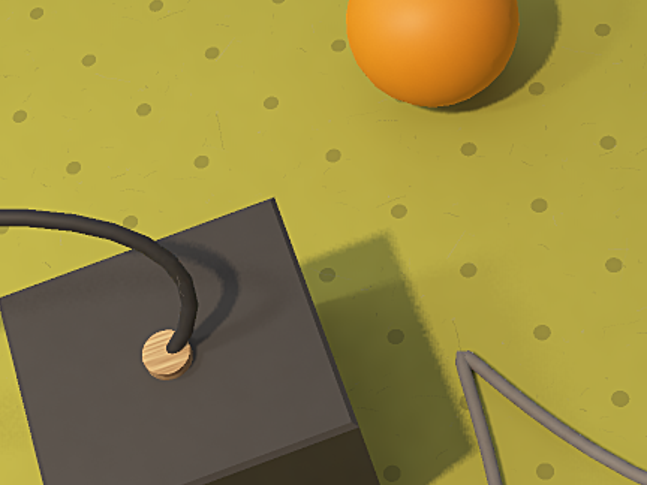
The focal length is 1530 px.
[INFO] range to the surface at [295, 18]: 76.7cm
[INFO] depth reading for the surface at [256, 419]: 55.6cm
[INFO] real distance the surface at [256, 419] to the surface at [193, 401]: 2.5cm
